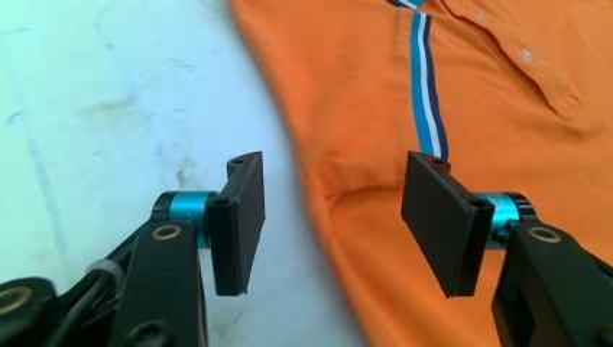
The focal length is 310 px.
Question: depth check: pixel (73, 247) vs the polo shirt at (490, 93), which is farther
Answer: polo shirt at (490, 93)

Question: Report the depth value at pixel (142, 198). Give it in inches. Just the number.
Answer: 6.0

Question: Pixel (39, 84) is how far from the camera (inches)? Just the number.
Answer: 6.9

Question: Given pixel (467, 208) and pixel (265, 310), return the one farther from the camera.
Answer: pixel (265, 310)

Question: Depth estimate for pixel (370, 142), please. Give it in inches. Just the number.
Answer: 6.6

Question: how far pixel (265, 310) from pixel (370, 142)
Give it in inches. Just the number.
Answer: 3.9

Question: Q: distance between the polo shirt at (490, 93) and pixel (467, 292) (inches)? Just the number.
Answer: 7.3

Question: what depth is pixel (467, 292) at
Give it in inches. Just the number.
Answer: 3.1

